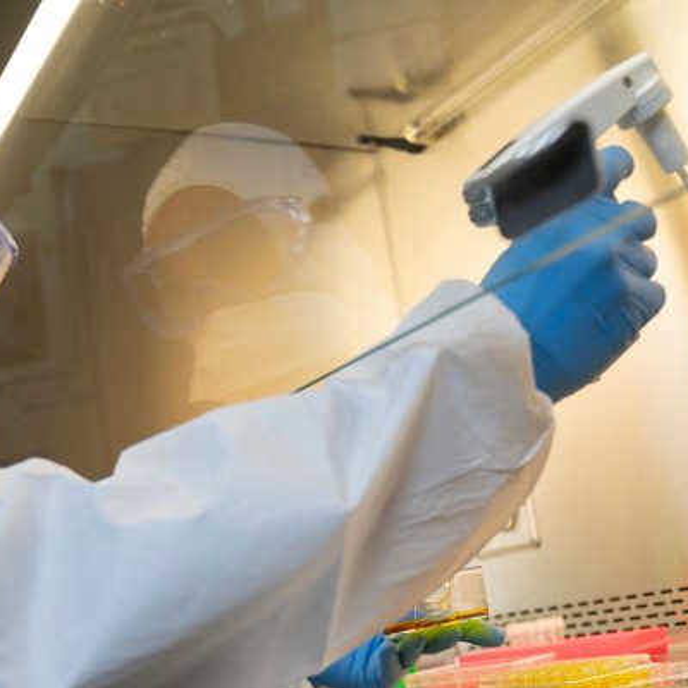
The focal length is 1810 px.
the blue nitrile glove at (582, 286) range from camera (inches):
38.9
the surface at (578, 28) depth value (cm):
106.3
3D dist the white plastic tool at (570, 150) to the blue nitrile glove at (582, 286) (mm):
127
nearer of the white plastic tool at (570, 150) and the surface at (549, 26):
white plastic tool at (570, 150)
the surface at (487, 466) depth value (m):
1.012
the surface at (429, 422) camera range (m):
1.005
